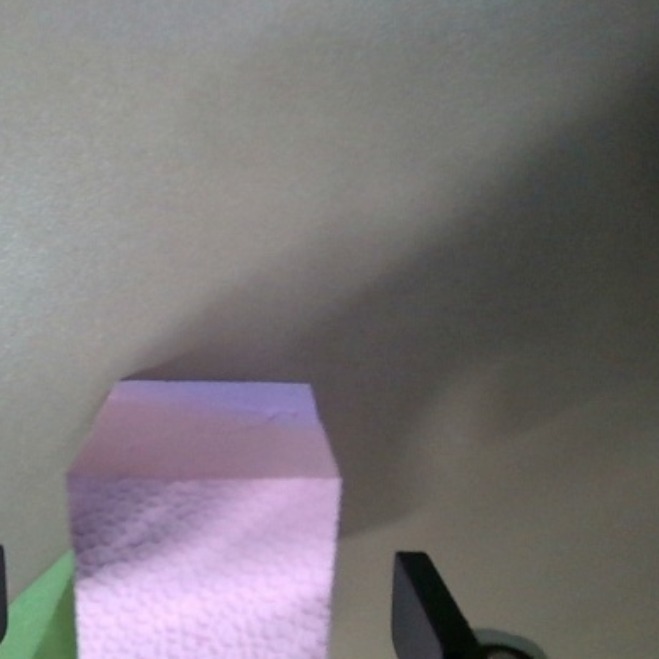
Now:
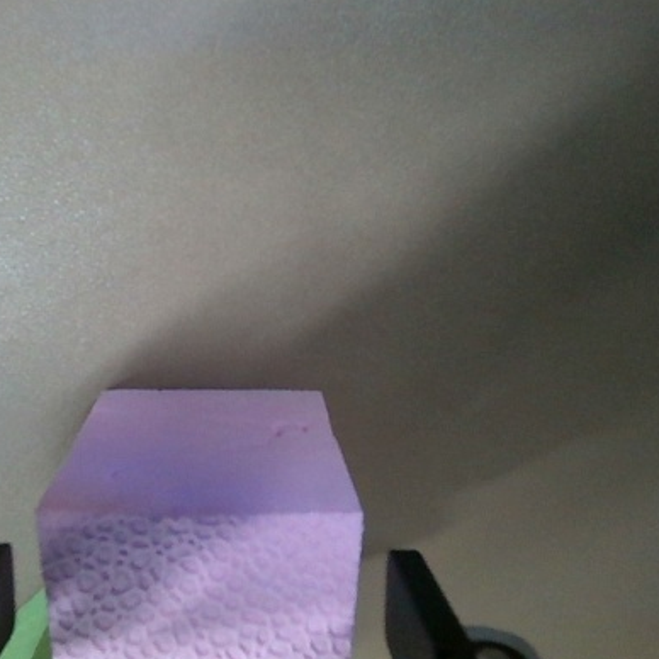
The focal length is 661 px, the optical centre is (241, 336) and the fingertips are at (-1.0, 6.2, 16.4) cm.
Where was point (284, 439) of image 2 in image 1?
[276, 421]
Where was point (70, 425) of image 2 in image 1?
[87, 412]
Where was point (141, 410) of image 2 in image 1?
[152, 398]
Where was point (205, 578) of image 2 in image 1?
[207, 533]
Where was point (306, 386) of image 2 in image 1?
[297, 379]
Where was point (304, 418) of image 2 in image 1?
[294, 406]
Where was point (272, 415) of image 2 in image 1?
[266, 403]
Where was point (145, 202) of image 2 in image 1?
[158, 214]
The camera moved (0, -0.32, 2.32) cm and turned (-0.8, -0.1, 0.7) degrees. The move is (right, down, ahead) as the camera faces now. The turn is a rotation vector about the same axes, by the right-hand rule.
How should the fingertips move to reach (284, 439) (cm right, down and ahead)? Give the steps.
Match in image 1: (276, 421)
Lens distortion: small
Without the rotation = (276, 421) rotated by (0.8, 0.1, -0.7) degrees = (278, 411)
Parallax in y = 411 - 439 = -28 px
Pixels from centre = 411 - 336 = 75 px
Depth = (focal length · move down - pixels from centre · move ahead) / parallax = (661 · (-0.32) - 75 · 2.32) / (-28) = (-211.52 - 174) / (-28) = -385.52 / (-28) = 13.8 cm
Right of the camera = (x - centre x) · depth / focal length = (284 - 241) · 13.8 / 661 = 0.9 cm
Down from the camera = (y - centre y) · depth / focal length = (439 - 336) · 13.8 / 661 = 2.2 cm
From the fingertips = (right, down, depth) - fingertips = (0.9, 2.2, 13.8) - (-1.0, 6.2, 16.4) = (1.9, -4.0, -2.6) cm
Would closing now pinch that exact spot? no
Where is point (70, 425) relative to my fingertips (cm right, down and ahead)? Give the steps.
Match in image 1: (87, 412)
Lens distortion: small
Without the rotation = (87, 412) rotated by (0.8, 0.1, -0.7) degrees = (89, 404)
Parallax in y = 404 - 425 = -21 px
Pixels from centre = 404 - 336 = 68 px
Depth = (focal length · move down - pixels from centre · move ahead) / parallax = (661 · (-0.32) - 68 · 2.32) / (-21) = (-211.52 - 157.76) / (-21) = -369.28 / (-21) = 17.6 cm
Right of the camera = (x - centre x) · depth / focal length = (70 - 241) · 17.6 / 661 = -4.6 cm
Down from the camera = (y - centre y) · depth / focal length = (425 - 336) · 17.6 / 661 = 2.4 cm
From the fingertips = (right, down, depth) - fingertips = (-4.6, 2.4, 17.6) - (-1.0, 6.2, 16.4) = (-3.6, -3.8, 1.2) cm
Would closing now pinch that exact spot? no
